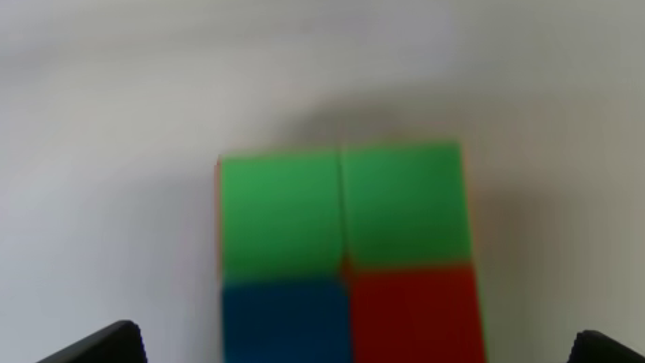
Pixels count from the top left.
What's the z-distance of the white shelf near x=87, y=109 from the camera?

16.0 centimeters.

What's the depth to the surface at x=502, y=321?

13.6 centimeters from the camera.

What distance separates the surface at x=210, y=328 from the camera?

The depth is 14.2 centimeters.

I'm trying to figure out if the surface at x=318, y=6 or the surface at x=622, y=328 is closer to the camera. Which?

Going with the surface at x=622, y=328.

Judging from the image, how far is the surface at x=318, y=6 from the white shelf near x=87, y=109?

Estimated: 8.7 centimeters.

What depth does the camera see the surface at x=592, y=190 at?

Approximately 14.2 centimeters.

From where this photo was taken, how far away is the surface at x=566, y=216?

I'd estimate 14.1 centimeters.

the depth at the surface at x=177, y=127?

Estimated at 15.6 centimeters.

